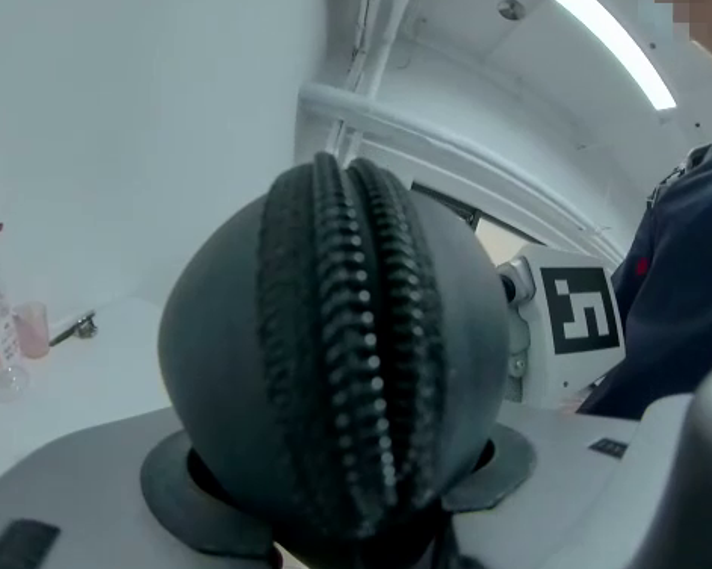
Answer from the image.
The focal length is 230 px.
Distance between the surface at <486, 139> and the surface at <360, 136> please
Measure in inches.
Approximately 52.4 inches.

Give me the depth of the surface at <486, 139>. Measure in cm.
Approximately 196.4 centimetres.

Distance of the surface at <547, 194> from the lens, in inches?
Approximately 73.3 inches.

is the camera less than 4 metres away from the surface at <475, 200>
Yes.

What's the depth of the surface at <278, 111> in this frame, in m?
Approximately 1.225 metres.

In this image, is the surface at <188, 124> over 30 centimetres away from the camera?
Yes.

